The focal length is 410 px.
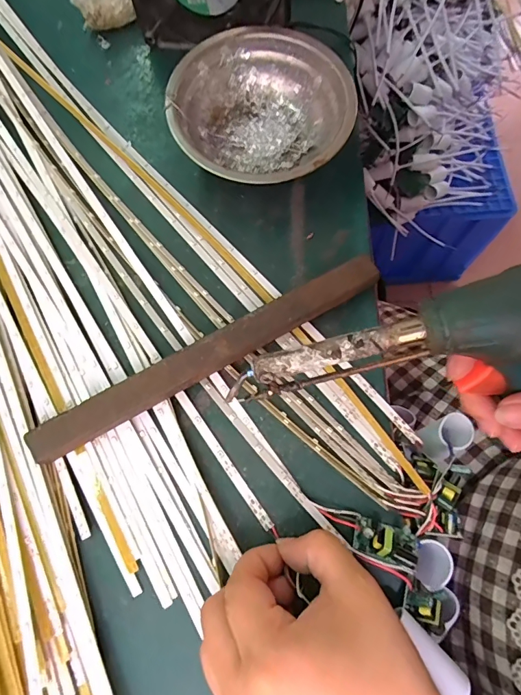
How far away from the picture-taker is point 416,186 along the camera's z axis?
77.9 centimetres

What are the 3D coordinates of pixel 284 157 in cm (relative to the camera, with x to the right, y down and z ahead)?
(1.9, -14.5, 31.7)

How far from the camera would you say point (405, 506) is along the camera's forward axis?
24.1 cm

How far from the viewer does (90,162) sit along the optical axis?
32.0 cm

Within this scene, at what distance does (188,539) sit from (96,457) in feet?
0.25

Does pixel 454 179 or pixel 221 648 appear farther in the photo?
pixel 454 179

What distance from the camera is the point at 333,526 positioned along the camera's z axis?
23.6 centimetres

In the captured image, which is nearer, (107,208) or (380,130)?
(107,208)

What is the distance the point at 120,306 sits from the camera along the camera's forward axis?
0.28 meters

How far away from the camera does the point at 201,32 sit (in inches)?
13.51

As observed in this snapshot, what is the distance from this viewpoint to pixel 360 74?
26.14 inches

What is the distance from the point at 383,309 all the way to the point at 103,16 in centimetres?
38.2

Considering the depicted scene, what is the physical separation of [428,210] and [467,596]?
28.62 inches

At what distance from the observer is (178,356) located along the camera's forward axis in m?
0.25

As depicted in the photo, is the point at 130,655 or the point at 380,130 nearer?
the point at 130,655

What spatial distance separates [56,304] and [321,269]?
0.18 metres

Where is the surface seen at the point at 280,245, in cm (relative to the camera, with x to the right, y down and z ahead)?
(1.5, -7.4, 29.7)

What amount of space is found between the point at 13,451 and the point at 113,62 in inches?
12.70

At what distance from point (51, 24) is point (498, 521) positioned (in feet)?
1.81

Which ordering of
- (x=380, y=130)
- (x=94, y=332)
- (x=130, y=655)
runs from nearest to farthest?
(x=130, y=655), (x=94, y=332), (x=380, y=130)

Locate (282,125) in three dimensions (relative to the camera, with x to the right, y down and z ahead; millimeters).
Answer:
(17, -173, 324)

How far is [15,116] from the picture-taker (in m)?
0.32

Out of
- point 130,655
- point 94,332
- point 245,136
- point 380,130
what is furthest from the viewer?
point 380,130
